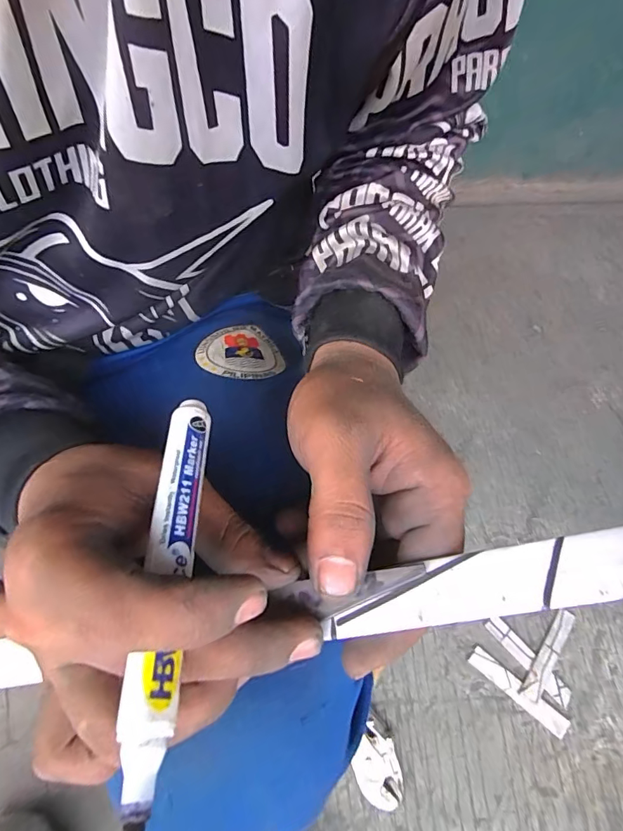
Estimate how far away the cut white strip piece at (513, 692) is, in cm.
58.2
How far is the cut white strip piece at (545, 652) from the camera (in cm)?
60.2
